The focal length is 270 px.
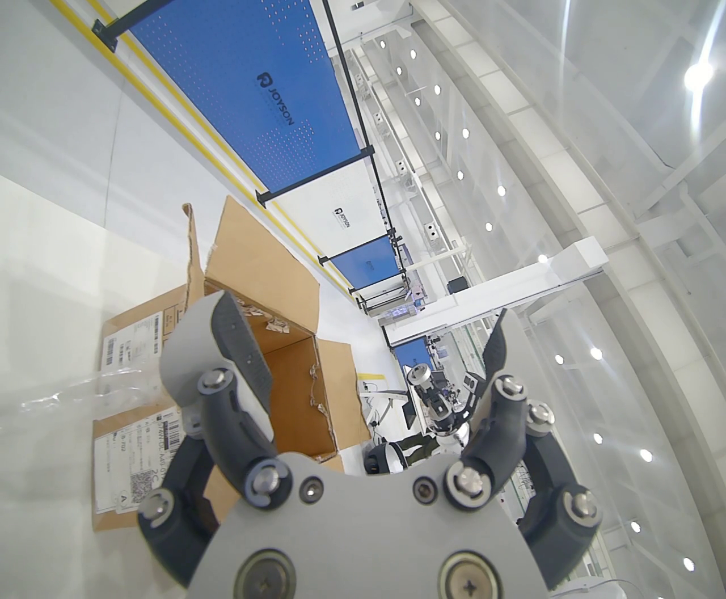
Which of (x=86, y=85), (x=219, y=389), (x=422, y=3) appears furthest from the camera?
(x=422, y=3)

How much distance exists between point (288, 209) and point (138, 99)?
1494 mm

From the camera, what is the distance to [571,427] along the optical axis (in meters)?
5.635

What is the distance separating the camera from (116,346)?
0.310 m

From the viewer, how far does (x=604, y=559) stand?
490.1 centimetres

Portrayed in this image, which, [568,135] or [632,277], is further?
[568,135]

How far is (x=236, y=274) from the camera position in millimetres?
358

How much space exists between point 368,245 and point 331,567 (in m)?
3.775

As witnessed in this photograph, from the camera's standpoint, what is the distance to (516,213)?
5948 millimetres

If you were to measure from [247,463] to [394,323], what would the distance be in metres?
6.126

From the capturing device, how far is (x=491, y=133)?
19.769ft

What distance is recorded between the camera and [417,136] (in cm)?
769.7

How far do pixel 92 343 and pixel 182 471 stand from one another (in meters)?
0.367

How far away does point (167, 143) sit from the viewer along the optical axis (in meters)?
1.519

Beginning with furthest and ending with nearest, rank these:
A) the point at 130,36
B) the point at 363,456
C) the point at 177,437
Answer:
the point at 363,456 > the point at 130,36 > the point at 177,437

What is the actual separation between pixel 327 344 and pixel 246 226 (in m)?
0.317

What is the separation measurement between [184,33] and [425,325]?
5405 millimetres

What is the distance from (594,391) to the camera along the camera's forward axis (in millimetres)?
5348

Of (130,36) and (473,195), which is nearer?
(130,36)

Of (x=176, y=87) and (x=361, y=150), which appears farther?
(x=361, y=150)

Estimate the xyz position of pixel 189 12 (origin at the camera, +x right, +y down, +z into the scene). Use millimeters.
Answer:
(-967, -1536, 1295)

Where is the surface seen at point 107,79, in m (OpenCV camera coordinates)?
(-1.313, -1.103, 1.213)

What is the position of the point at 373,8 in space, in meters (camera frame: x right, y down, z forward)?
(0.086, -7.258, 6.284)
